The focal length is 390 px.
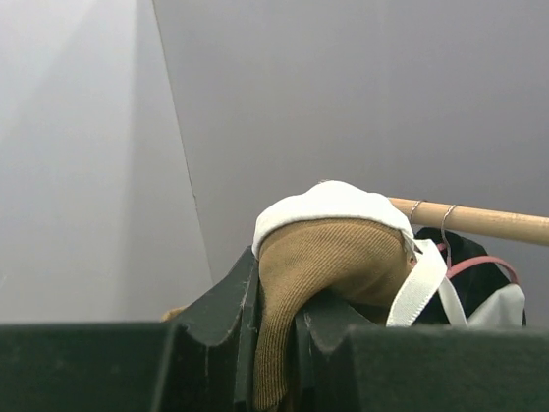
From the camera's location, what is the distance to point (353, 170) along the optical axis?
0.669 m

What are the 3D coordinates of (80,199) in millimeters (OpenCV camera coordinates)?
(-271, -10, 537)

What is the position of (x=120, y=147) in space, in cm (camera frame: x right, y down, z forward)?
(-24.1, -9.2, 60.3)

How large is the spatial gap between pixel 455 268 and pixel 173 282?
503 millimetres

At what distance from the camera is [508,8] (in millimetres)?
513

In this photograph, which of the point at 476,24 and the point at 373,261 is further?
the point at 476,24

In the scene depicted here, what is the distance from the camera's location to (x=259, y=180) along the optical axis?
737 mm

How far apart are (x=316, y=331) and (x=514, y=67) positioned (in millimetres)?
615

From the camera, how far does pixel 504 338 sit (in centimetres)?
3.2

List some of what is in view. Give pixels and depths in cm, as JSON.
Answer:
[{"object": "brown skirt", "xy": [326, 254], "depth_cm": 10.2}]

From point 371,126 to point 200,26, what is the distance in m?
0.341

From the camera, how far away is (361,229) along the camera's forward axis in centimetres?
10.7

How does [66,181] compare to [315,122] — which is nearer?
[66,181]

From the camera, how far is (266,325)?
94 mm

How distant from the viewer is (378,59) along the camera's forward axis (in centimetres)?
59.0

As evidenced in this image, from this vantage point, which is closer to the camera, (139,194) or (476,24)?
(476,24)

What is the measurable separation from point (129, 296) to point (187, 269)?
0.160m

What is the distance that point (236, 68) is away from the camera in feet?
2.204
